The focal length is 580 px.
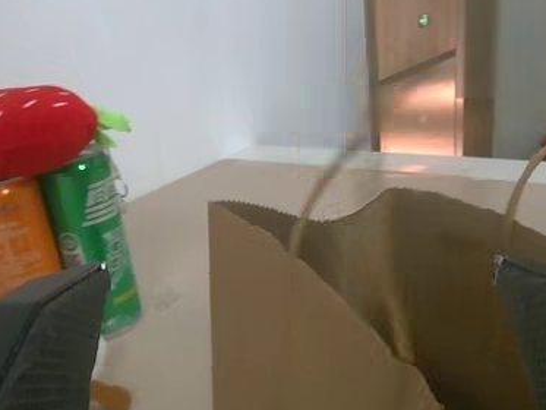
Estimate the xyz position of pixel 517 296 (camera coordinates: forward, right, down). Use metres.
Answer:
(0.096, 0.040, 0.015)

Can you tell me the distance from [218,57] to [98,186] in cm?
50.2

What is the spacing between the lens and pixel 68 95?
397mm

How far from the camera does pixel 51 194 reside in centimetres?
41.3

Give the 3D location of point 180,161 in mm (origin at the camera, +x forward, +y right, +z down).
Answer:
(835, -132, -62)

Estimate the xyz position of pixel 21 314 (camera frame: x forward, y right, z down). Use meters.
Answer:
(0.071, -0.032, 0.014)

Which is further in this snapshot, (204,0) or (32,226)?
(204,0)

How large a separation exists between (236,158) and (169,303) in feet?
1.493

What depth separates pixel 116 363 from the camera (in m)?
0.405

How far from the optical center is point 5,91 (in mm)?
389

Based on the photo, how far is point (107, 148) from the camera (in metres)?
0.432

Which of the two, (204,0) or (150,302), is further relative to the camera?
(204,0)

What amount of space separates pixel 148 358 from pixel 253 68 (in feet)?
2.069

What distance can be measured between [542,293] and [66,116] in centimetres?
35.3

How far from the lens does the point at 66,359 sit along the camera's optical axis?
0.076m

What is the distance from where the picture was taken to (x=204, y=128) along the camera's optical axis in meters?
0.866

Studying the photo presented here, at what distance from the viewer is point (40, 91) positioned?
39.2cm

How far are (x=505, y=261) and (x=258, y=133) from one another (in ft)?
2.887

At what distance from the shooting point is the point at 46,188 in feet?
1.353
